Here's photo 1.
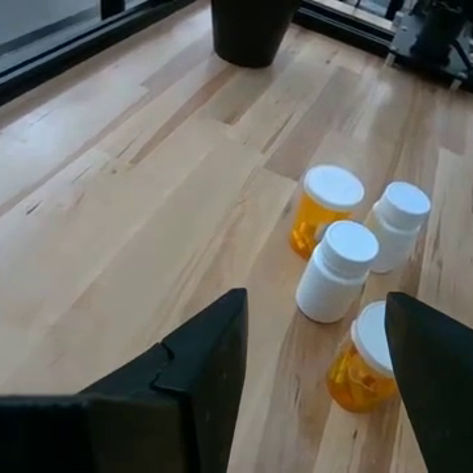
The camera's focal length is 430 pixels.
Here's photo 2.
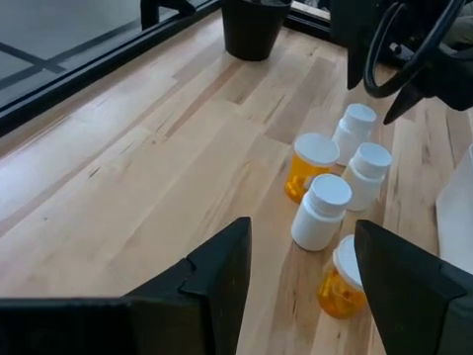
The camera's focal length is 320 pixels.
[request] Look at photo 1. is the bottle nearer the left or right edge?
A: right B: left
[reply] A: right
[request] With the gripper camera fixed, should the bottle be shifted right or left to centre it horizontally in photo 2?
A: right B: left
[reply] B: left
